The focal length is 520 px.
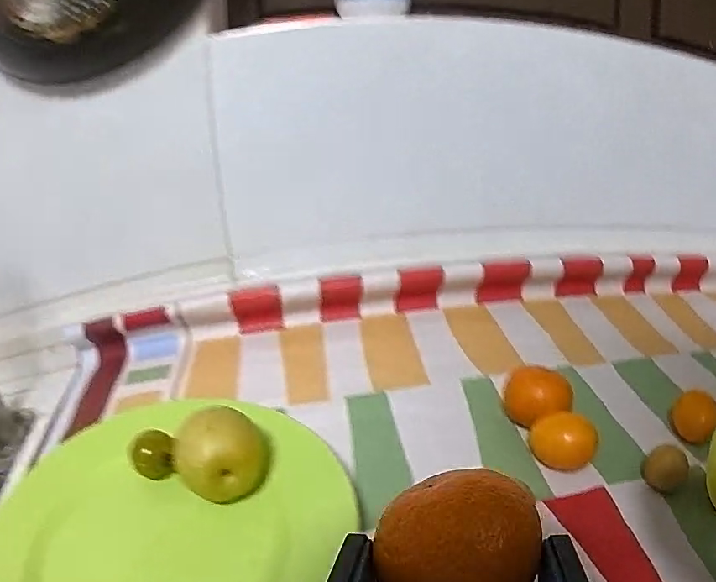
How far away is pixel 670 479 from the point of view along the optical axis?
221mm

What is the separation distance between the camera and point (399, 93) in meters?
0.388

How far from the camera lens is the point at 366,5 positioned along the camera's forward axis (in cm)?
36.7

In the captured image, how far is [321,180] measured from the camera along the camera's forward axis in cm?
41.1

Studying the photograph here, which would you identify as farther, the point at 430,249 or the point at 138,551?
the point at 430,249

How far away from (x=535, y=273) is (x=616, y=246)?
0.097m

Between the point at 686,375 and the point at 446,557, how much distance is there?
0.325m

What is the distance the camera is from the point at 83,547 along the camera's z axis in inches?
8.87

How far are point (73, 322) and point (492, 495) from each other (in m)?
0.422

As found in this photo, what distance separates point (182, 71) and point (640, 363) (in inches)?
16.31

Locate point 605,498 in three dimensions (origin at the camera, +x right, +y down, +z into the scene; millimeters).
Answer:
(129, 105, 231)

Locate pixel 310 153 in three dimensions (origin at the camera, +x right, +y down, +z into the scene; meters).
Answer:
(-0.040, -0.110, 0.401)

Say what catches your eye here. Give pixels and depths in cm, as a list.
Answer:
- yellow-green pear (222, 453): 23.7 cm
- white tiled wall (505, 141): 41.0 cm
- small green fruit (153, 453): 26.6 cm
- brown kiwi (665, 469): 22.4 cm

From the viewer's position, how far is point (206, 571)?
21.1 centimetres

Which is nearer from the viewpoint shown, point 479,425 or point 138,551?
point 138,551

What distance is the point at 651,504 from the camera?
0.729ft

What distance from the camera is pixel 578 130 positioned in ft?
1.346

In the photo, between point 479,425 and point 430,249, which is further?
point 430,249
